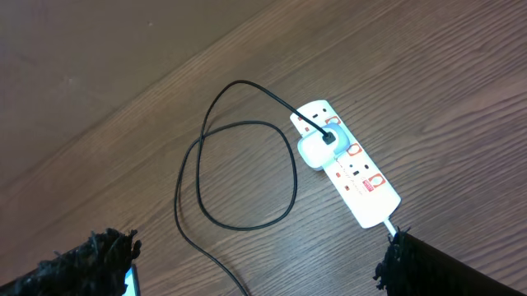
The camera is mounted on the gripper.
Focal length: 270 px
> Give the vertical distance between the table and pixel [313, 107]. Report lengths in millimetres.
Its height is 25 mm.
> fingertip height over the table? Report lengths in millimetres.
The drop is 326 mm.
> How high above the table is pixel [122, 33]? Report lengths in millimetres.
Its height is 130 mm.
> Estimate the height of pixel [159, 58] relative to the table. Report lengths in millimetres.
Its height is 44 mm.
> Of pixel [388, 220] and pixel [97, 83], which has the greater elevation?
It's pixel [97, 83].
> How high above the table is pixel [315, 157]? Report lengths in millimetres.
Its height is 53 mm.
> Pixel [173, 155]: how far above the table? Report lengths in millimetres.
Its height is 0 mm.
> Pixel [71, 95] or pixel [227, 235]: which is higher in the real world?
It's pixel [71, 95].
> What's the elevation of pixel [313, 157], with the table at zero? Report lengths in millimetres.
It's 53 mm up.
